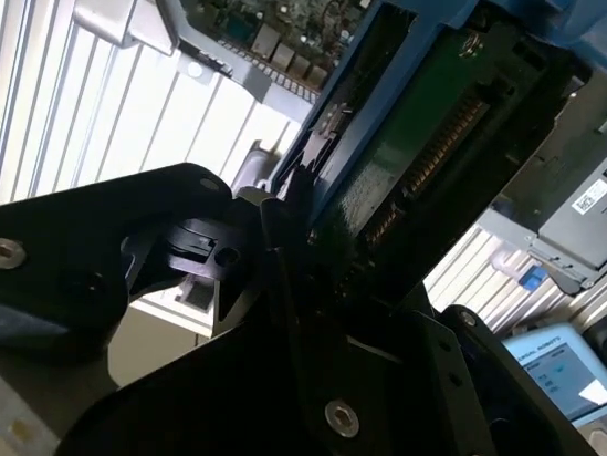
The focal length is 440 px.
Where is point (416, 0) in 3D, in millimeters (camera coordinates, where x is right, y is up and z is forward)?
(32, 65, 123)

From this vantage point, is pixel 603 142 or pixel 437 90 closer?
pixel 437 90

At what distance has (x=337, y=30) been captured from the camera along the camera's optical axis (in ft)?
1.278

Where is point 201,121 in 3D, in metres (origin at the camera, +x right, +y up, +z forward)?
(-0.106, 0.111, 0.458)

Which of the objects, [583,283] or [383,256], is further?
[583,283]

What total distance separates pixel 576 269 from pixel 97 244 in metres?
0.357

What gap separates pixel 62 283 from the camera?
69mm

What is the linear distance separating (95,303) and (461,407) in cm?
6.6

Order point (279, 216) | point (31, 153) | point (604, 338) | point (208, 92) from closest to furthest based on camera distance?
1. point (279, 216)
2. point (208, 92)
3. point (31, 153)
4. point (604, 338)

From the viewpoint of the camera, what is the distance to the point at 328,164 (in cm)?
14.0

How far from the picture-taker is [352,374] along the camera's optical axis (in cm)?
7.7

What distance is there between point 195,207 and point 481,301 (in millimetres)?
543

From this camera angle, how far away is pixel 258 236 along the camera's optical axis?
112mm

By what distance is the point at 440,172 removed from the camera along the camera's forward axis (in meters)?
0.095

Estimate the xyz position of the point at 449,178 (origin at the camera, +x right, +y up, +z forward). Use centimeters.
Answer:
(3.2, 1.1, 9.4)

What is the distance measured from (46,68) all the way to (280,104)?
11.81 inches

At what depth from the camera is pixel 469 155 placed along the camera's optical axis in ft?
0.301

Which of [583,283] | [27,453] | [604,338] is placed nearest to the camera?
[27,453]

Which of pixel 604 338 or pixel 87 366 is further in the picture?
pixel 604 338

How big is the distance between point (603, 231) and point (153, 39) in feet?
1.117

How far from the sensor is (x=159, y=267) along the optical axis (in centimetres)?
10.4

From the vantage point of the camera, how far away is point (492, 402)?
10.2 centimetres

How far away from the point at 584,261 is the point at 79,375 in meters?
0.364
